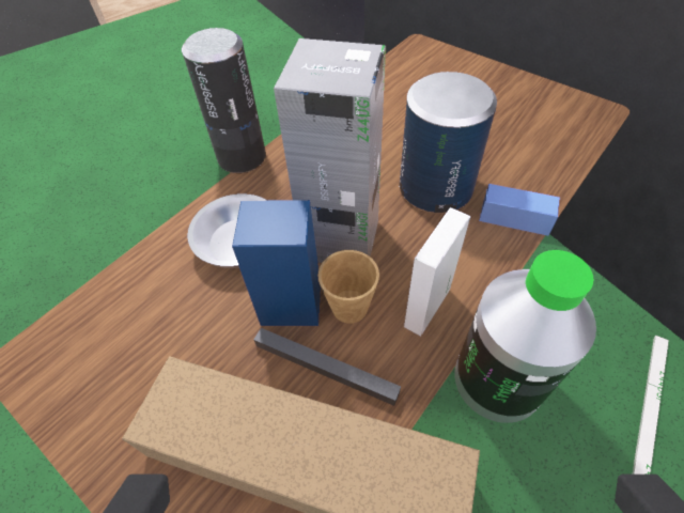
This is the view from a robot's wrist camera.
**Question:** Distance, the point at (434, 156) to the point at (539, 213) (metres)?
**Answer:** 0.109 m

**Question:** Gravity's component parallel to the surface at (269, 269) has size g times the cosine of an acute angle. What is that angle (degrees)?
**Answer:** 0°

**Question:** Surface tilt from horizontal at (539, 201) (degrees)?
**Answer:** 0°

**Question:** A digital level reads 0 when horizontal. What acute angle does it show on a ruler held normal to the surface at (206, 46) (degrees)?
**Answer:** 90°

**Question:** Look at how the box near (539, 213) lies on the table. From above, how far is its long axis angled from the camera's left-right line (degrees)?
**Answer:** 18°

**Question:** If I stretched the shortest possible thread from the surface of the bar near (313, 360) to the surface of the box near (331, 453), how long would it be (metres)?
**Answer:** 0.026 m

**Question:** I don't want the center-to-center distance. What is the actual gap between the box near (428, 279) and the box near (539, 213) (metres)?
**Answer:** 0.085 m

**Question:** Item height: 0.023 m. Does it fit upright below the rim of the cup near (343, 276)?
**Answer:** Yep

